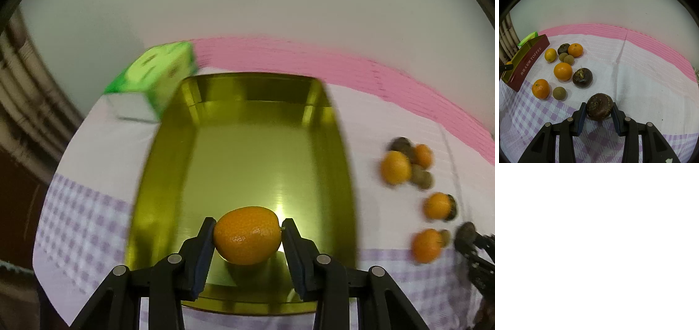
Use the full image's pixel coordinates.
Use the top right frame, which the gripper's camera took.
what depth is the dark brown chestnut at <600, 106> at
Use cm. ~9.8 cm
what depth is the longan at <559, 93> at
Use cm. ~11.8 cm
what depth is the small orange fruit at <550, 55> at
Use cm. ~16.1 cm
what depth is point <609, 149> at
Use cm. ~8.8 cm
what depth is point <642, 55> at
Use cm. ~19.3 cm
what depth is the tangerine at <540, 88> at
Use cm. ~11.0 cm
